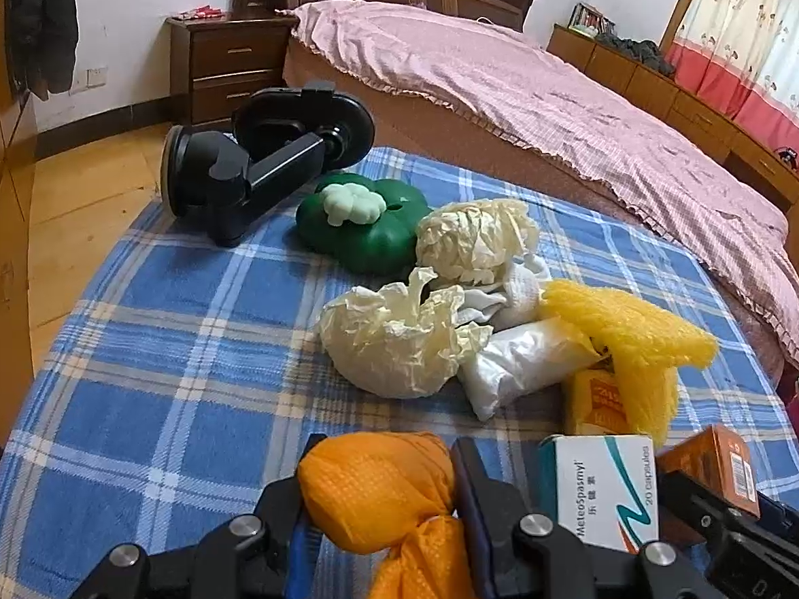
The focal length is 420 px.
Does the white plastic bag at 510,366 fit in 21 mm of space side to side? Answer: No
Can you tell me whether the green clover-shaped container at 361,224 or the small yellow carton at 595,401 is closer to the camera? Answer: The small yellow carton
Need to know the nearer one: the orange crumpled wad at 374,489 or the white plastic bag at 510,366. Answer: The orange crumpled wad
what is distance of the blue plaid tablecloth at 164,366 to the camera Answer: 176 mm
